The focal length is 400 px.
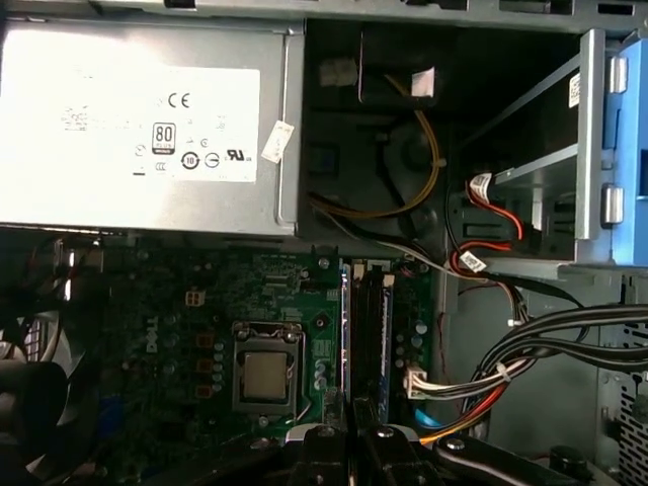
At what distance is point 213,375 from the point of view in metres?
0.287

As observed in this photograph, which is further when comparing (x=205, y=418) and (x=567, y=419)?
(x=567, y=419)

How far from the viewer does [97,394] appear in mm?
240

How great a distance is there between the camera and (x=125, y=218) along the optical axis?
149mm

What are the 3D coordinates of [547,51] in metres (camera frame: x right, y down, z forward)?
(0.092, -0.081, 0.163)

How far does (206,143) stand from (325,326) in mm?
177

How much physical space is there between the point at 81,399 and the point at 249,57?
0.211 meters

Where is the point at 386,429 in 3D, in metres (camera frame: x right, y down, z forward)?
(0.018, 0.050, 0.110)

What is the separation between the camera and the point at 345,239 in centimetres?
30.0

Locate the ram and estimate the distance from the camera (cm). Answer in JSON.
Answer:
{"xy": [384, 344], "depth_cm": 27.4}

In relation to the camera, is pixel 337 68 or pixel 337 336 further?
pixel 337 336

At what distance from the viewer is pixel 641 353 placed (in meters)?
0.192

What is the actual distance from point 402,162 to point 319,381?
0.563ft

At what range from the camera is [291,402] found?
28.6 centimetres

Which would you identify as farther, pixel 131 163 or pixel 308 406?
pixel 308 406

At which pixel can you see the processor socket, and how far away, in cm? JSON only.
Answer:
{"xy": [267, 375], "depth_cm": 28.5}

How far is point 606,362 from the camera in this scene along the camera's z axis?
20.0 centimetres

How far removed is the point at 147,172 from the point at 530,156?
17.6 centimetres

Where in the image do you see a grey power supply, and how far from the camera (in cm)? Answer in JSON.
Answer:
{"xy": [142, 122], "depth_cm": 15.0}

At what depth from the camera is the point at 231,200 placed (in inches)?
5.90
